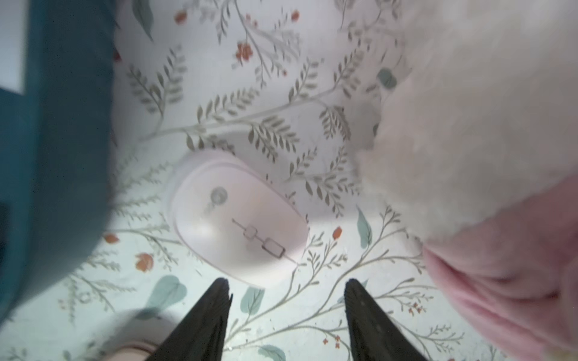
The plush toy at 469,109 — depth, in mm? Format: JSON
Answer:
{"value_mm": 83}
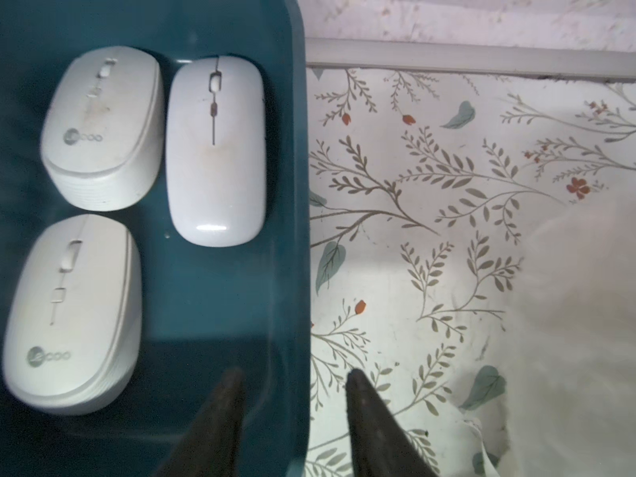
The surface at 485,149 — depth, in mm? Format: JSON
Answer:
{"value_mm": 199}
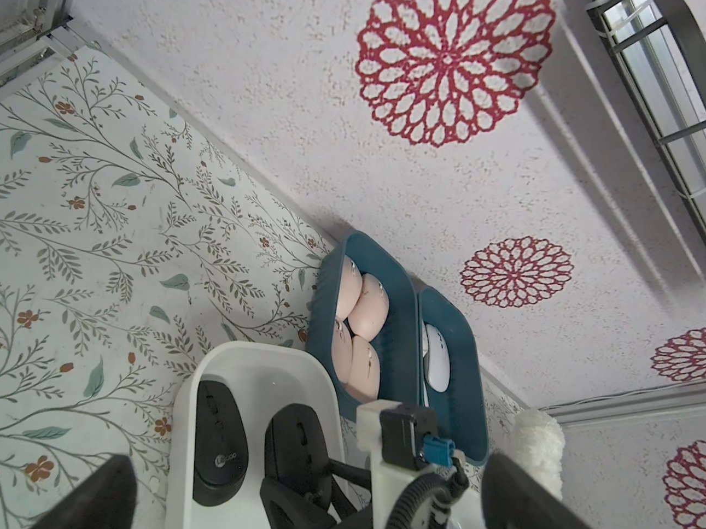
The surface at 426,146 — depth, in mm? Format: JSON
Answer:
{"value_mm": 519}
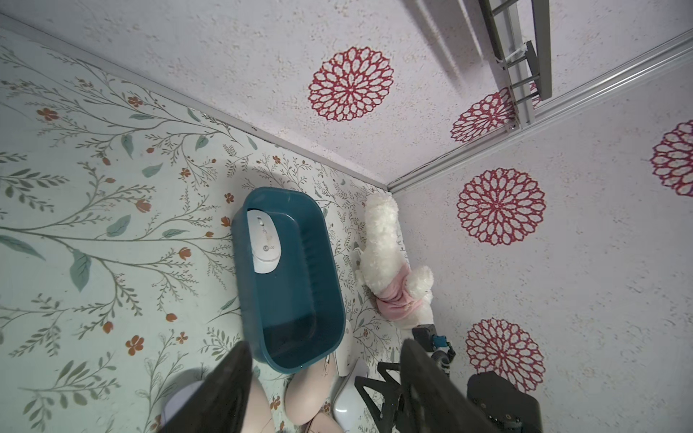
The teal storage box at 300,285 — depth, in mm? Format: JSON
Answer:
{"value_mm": 424}
